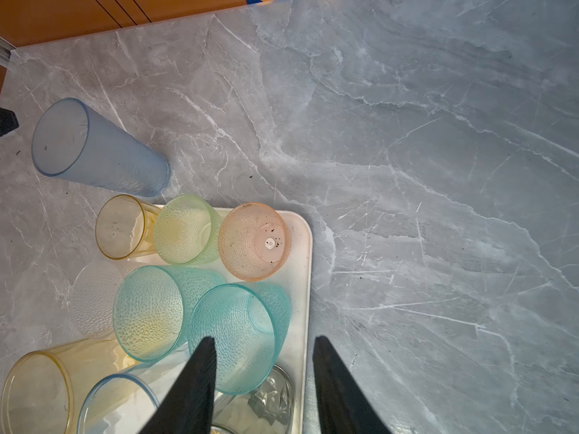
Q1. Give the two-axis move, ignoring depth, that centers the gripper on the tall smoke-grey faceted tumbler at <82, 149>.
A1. 18.5 centimetres to the left, then 2.7 centimetres up.

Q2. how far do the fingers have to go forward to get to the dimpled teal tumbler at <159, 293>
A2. ~10.7 centimetres.

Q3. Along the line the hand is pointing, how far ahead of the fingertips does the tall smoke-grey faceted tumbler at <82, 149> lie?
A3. ~18.6 centimetres.

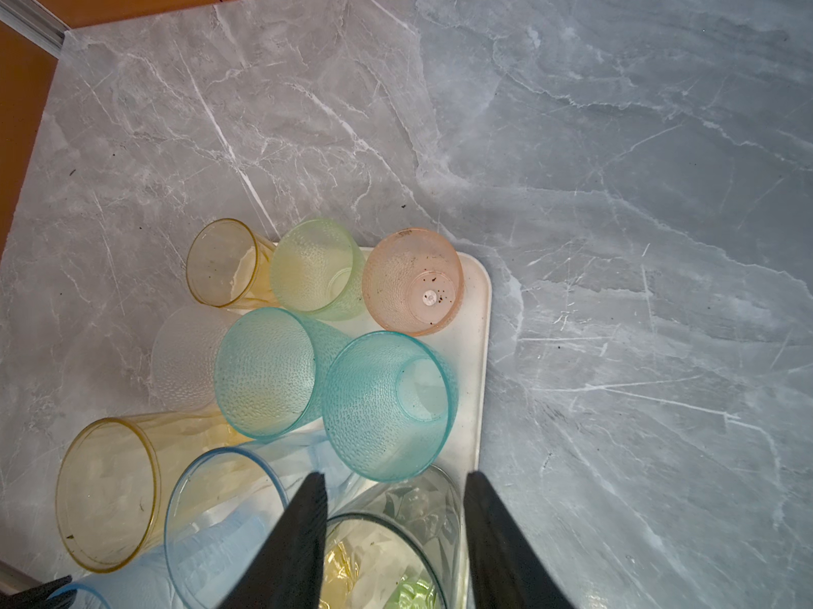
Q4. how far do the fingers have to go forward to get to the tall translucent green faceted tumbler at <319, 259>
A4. ~18.6 centimetres.

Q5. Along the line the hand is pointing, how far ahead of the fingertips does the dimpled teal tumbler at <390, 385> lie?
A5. ~9.4 centimetres.

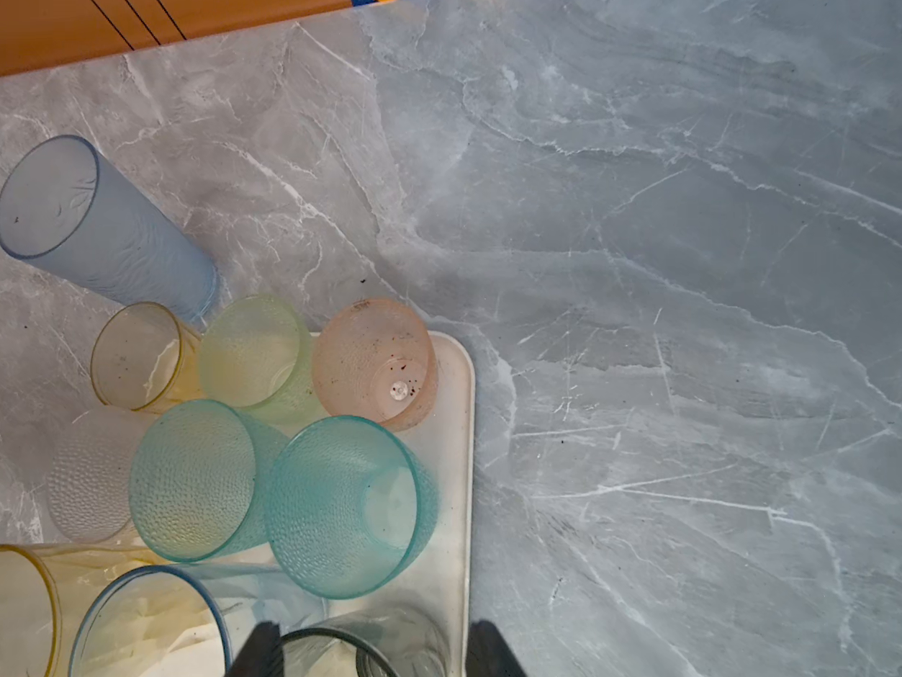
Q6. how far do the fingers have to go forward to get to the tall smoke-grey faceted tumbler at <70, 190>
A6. ~29.5 centimetres.

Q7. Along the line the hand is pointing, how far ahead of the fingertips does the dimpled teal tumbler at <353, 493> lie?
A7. ~12.0 centimetres.

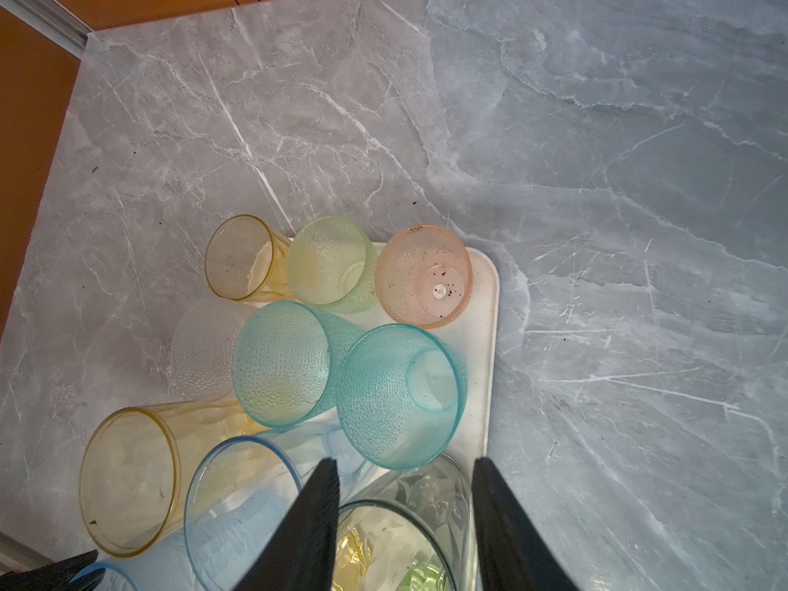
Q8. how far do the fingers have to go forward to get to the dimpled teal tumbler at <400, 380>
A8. ~9.4 centimetres.

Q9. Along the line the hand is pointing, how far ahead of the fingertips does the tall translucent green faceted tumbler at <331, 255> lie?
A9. ~18.7 centimetres.

